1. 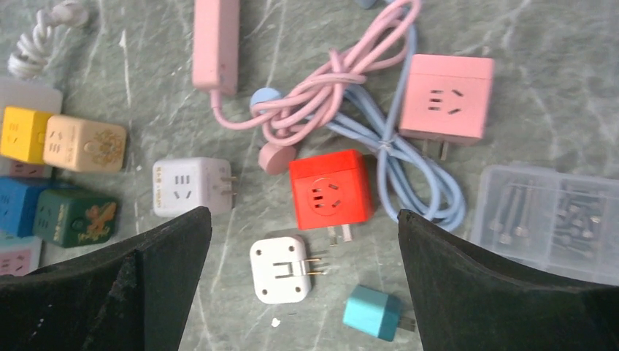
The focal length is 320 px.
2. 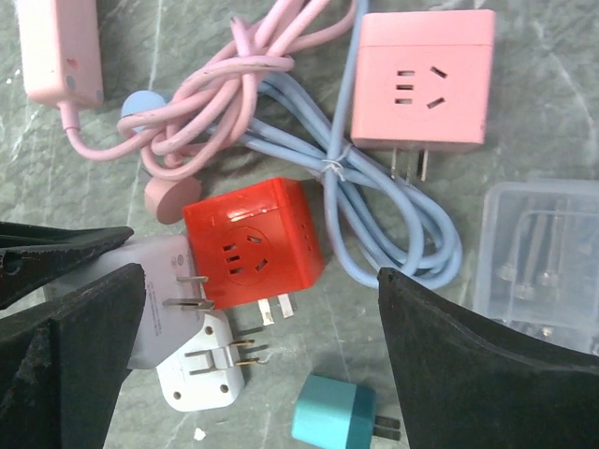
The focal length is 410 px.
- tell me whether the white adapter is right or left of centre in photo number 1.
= left
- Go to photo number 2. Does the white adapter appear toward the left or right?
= left
